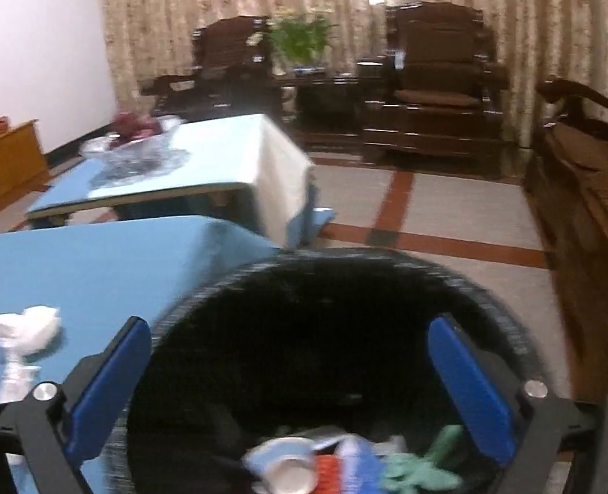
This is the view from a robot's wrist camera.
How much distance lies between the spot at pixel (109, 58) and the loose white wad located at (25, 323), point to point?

161.1 inches

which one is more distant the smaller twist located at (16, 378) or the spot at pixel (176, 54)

The spot at pixel (176, 54)

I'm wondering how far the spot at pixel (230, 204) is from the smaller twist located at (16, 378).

19.2 inches

